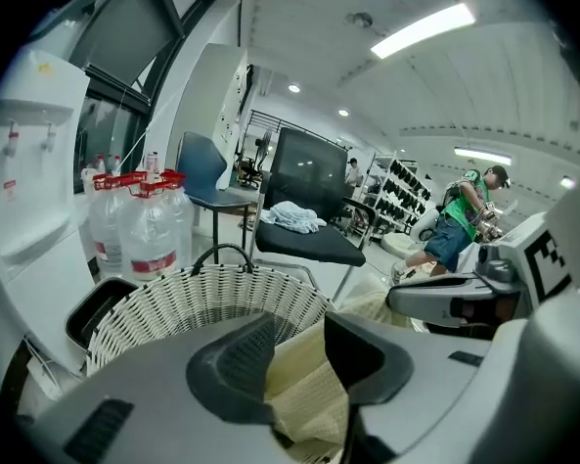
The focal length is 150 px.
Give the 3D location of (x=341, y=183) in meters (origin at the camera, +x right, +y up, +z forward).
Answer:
(0.331, 0.316, 0.902)

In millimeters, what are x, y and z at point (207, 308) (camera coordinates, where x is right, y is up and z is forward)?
(-214, -195, 329)

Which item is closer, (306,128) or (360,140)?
(360,140)

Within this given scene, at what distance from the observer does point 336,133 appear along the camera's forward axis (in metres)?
5.314

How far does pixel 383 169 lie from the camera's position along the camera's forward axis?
2680 mm

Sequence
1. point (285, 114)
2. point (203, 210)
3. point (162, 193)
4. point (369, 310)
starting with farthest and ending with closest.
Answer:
1. point (285, 114)
2. point (203, 210)
3. point (162, 193)
4. point (369, 310)

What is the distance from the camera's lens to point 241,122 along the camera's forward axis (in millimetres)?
5492

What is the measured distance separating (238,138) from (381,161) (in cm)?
293.8

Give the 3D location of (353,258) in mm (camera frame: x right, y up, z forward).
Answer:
(267, -112, 584)

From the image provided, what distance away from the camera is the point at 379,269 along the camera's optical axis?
1.693 metres

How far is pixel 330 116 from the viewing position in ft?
15.636

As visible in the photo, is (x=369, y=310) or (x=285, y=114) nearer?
(x=369, y=310)

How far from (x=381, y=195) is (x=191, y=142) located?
10.211 ft

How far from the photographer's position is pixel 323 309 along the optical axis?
33.1 cm

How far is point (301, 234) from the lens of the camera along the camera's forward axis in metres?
0.614

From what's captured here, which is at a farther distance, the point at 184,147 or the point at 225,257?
the point at 225,257

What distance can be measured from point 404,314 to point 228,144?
2.307m

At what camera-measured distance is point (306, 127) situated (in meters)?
6.041

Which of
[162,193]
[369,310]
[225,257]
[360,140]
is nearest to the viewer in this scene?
[369,310]

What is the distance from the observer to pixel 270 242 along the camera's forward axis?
0.483m

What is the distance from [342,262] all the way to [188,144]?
114.0 centimetres

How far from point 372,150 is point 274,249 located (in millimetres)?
5786

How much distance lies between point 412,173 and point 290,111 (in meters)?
5.849
